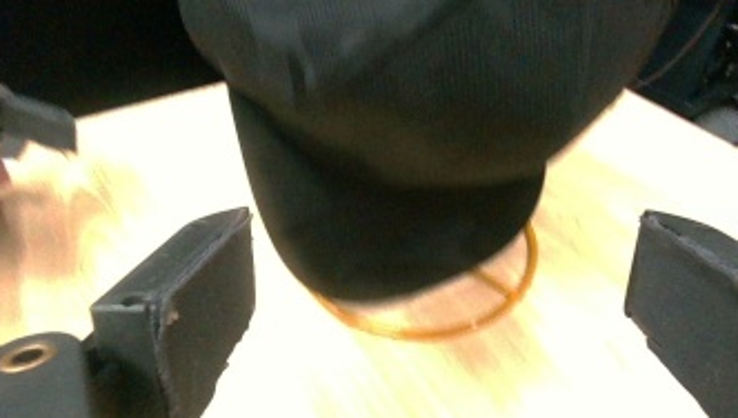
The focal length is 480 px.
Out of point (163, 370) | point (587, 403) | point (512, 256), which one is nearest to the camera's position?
point (163, 370)

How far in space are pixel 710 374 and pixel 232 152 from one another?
37.0 cm

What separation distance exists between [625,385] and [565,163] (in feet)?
0.630

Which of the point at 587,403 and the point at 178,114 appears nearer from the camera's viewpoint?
the point at 587,403

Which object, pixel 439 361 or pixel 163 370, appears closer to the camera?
pixel 163 370

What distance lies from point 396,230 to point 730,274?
0.571 feet

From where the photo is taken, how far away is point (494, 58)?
140 millimetres

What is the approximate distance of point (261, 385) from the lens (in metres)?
0.245

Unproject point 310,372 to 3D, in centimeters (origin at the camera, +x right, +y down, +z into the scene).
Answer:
(-3.0, 8.5, 25.0)

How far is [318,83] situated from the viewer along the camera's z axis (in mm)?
149

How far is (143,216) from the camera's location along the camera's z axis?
339 mm

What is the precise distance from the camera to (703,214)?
33.5 cm

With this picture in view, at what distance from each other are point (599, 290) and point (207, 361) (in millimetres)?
268

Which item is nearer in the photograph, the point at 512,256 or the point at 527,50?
the point at 527,50

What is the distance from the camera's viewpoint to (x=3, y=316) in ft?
0.916

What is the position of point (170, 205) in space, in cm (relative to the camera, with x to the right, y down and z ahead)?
(-14.0, -0.2, 34.7)

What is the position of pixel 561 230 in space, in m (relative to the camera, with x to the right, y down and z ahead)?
(0.132, 0.015, 0.325)

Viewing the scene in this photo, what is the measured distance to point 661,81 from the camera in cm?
137.9

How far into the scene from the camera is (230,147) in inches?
15.73

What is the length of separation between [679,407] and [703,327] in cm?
20.6

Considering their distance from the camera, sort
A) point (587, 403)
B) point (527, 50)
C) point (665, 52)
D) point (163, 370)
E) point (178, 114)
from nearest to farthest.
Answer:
point (163, 370) → point (527, 50) → point (587, 403) → point (178, 114) → point (665, 52)

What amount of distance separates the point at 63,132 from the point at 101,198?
7.3 cm

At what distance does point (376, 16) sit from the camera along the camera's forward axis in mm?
137
